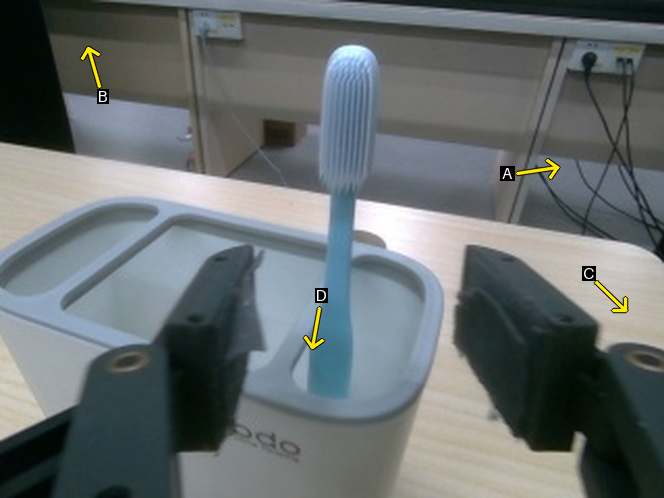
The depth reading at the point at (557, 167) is 7.0 feet.
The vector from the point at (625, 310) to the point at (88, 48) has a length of 6.1 feet.
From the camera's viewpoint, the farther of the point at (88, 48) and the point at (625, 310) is the point at (88, 48).
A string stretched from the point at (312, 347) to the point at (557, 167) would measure 7.5 feet.
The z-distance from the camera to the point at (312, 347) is 0.4 feet.
